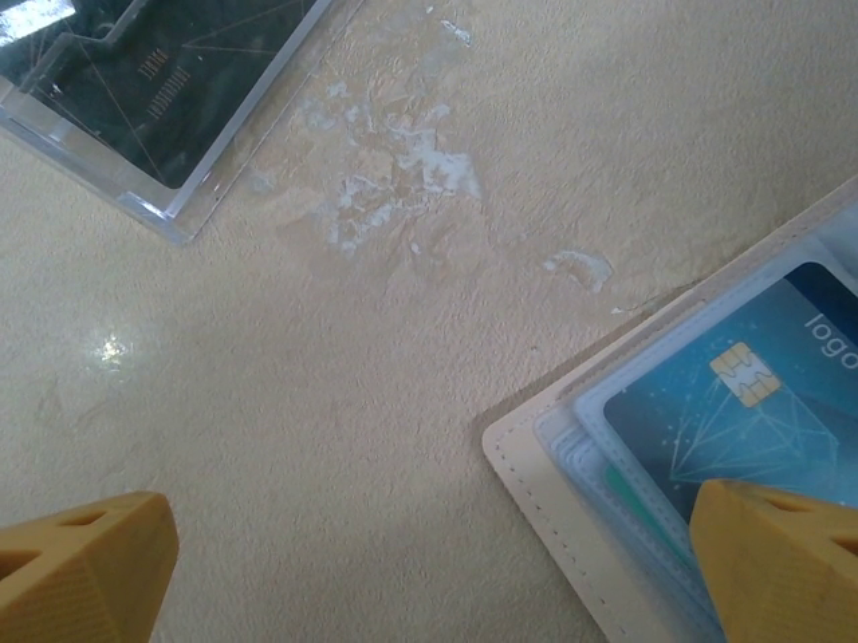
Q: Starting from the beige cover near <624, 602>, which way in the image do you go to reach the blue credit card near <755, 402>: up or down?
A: up
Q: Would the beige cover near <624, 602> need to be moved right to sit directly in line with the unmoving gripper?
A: no
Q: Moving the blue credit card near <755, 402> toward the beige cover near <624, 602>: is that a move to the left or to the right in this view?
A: left
